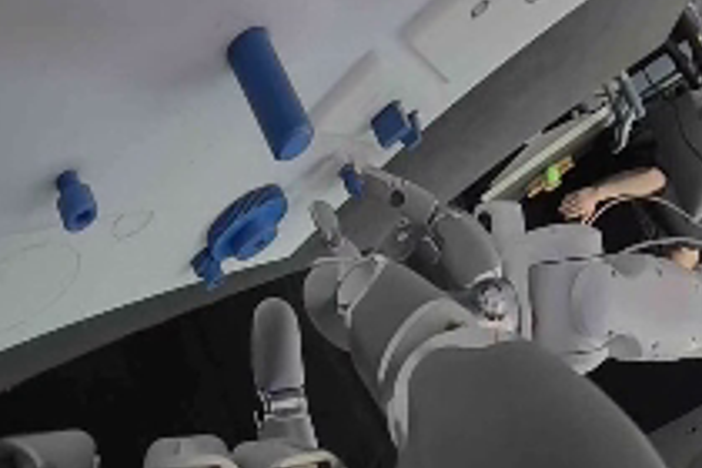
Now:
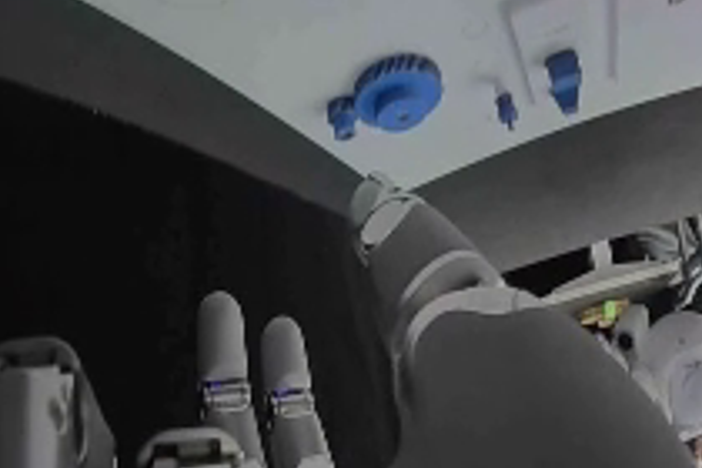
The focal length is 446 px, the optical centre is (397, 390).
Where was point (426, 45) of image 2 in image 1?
[255, 183]
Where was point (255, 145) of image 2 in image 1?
[147, 314]
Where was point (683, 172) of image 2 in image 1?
[567, 77]
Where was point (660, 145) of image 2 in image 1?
[531, 77]
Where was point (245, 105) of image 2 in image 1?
[123, 307]
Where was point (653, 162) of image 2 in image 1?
[531, 88]
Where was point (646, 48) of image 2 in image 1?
[471, 49]
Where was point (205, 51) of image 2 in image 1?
[70, 314]
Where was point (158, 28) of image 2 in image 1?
[26, 333]
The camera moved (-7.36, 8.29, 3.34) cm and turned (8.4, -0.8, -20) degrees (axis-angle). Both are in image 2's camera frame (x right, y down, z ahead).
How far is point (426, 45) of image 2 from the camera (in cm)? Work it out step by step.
Same point in image 1: (255, 183)
Lens distortion: too large to triangulate
Depth: about 25.0 cm
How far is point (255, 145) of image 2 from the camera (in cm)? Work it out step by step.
Same point in image 1: (147, 314)
Lens distortion: too large to triangulate
Depth: about 31.6 cm
